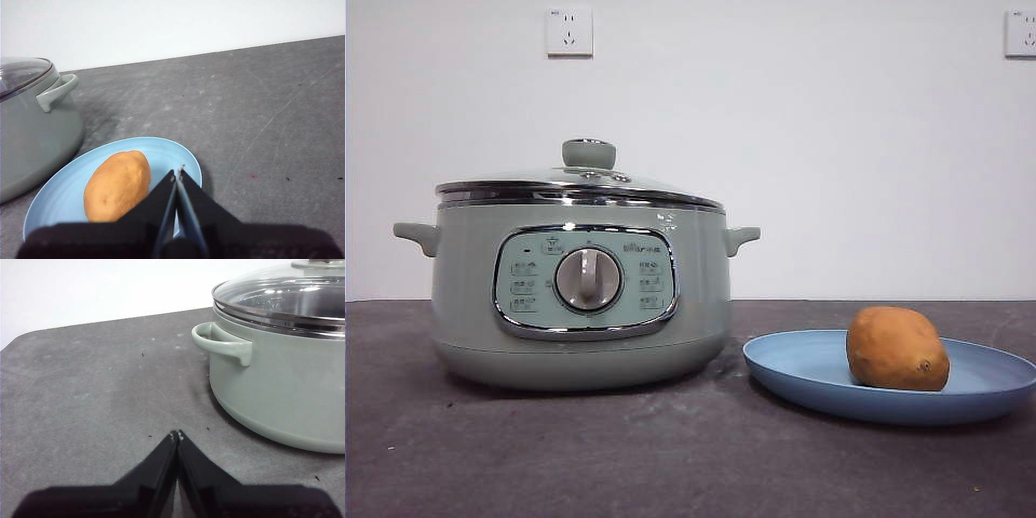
What's the range from the camera to the steamer seen at 280,384?
A. 216 mm B. 56 mm C. 88 mm D. 138 mm
A. 216 mm
Tell me if point 290,436 is beyond 100 mm from the camera.
A. Yes B. No
A. Yes
please estimate depth for point 123,455
A. 69 mm B. 139 mm C. 280 mm
C. 280 mm
Who's farther from the camera here, point 197,332 or point 90,295?
A. point 197,332 B. point 90,295
B. point 90,295
How much distance separates the camera from point 284,429?
A. 515 mm B. 107 mm C. 49 mm D. 235 mm
D. 235 mm
How far is point 238,320 from where the picture was taken?
A. 145 mm B. 226 mm C. 351 mm D. 546 mm
B. 226 mm
Depth estimate for point 187,502, please.
A. 35 mm B. 22 mm C. 94 mm D. 58 mm
C. 94 mm
